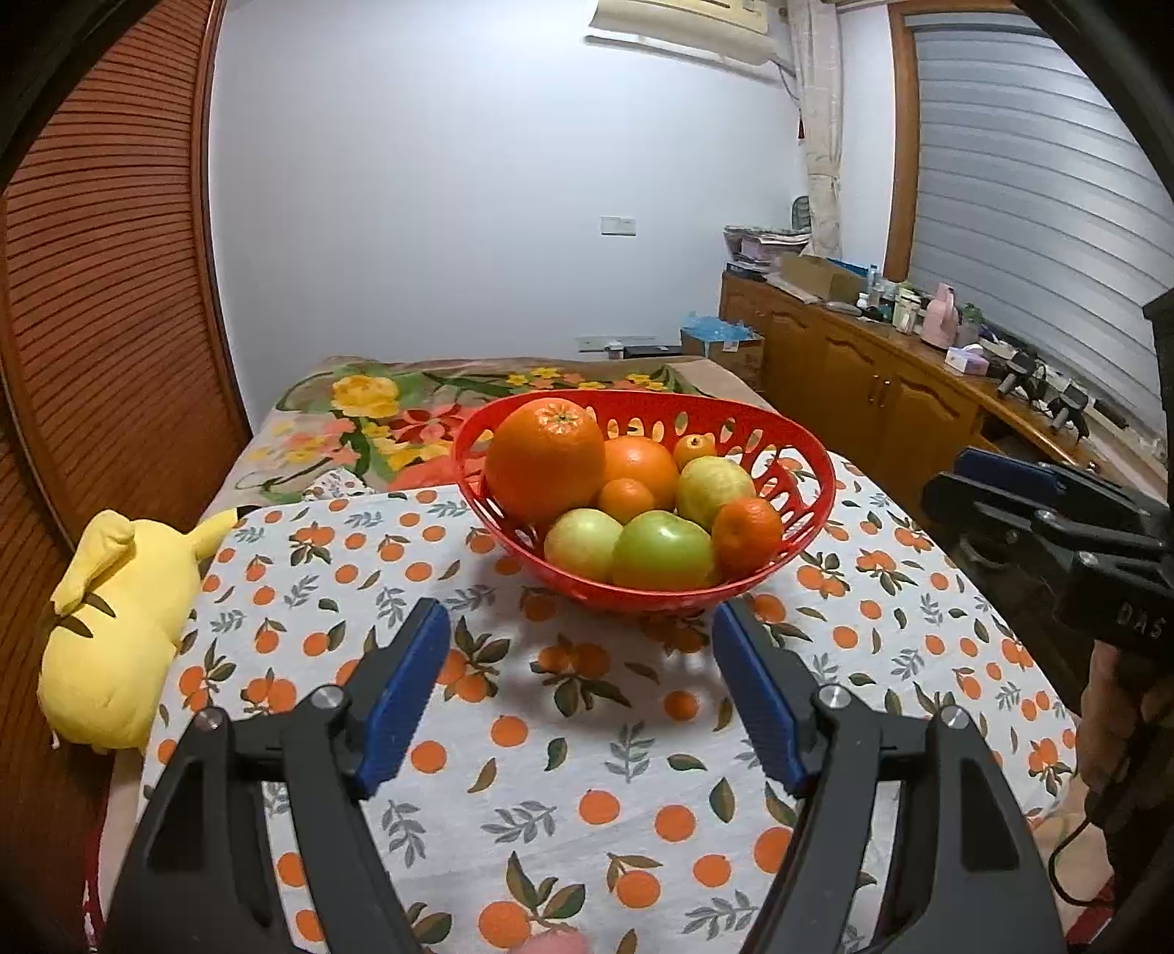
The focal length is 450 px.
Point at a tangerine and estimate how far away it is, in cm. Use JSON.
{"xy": [544, 461], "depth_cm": 25.5}
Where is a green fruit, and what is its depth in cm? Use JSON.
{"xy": [662, 551], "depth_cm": 21.7}
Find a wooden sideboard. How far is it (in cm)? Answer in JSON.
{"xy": [874, 392], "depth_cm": 130.6}
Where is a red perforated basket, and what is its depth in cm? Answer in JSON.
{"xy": [764, 442], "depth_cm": 33.6}
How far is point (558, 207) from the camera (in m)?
1.78
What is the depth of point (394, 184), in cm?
151.9
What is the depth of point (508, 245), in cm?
183.5
